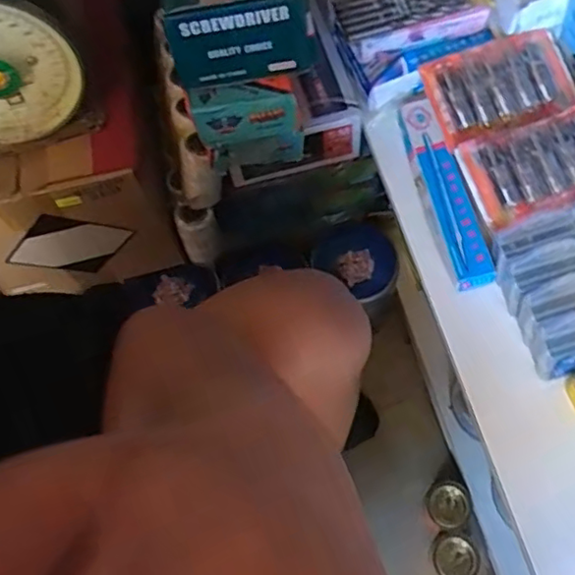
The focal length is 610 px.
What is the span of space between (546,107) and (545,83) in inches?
1.22

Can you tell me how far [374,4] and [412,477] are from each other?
613 mm

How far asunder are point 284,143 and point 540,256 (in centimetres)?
25.5

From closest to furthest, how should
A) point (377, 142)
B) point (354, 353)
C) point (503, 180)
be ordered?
1. point (354, 353)
2. point (503, 180)
3. point (377, 142)

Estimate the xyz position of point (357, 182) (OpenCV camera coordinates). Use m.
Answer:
(0.085, -0.128, 0.732)

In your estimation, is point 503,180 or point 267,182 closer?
point 503,180

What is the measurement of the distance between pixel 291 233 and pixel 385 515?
0.403 meters

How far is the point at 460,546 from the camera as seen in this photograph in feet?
2.509

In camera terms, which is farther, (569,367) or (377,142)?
(377,142)

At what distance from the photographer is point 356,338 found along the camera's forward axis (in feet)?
1.497

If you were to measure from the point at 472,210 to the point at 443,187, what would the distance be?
0.126 feet

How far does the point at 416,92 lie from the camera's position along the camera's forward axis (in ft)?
2.075

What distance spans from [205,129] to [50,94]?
0.508 feet

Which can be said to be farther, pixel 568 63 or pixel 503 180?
pixel 568 63

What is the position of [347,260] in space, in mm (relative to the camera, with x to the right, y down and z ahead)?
(81, -36, 812)

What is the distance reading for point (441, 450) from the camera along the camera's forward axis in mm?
862

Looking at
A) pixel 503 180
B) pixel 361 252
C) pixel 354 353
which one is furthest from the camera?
pixel 361 252

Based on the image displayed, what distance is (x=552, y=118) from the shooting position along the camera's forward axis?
54.7 centimetres

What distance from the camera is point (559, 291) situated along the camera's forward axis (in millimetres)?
492

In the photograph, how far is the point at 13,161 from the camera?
24.39 inches

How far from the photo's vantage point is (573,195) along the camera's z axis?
512mm

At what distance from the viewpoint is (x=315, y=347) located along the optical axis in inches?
16.89

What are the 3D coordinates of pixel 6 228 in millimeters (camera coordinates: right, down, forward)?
(-276, -60, 632)
